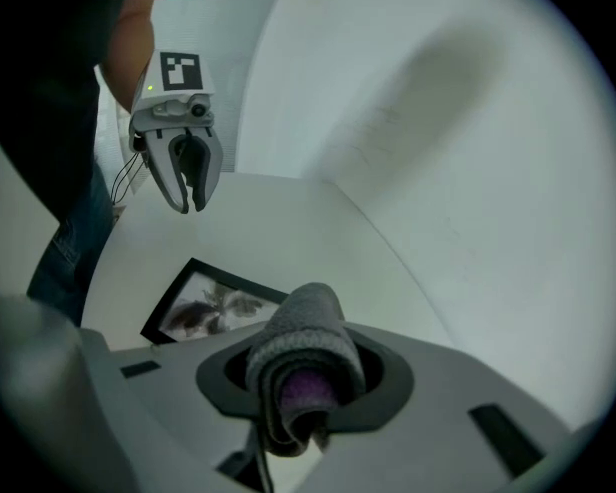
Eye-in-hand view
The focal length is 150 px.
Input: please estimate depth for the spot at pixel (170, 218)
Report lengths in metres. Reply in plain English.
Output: In this image, the depth of the spot at pixel (170, 218) is roughly 0.211 m.
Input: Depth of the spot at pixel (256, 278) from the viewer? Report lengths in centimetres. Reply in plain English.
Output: The z-distance from the camera to the spot at pixel (256, 278) is 19.9 cm.
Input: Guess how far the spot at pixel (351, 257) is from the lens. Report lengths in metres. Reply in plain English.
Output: In camera coordinates, the spot at pixel (351, 257) has a depth of 0.295 m.
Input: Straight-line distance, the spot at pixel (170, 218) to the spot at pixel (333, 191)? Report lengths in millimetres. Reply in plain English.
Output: distance from the spot at pixel (170, 218) to the spot at pixel (333, 191) is roughly 460 mm
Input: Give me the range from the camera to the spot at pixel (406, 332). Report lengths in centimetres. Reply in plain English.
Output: Looking through the camera, the spot at pixel (406, 332) is about 21.4 cm away.
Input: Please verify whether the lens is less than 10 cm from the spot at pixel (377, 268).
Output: No.
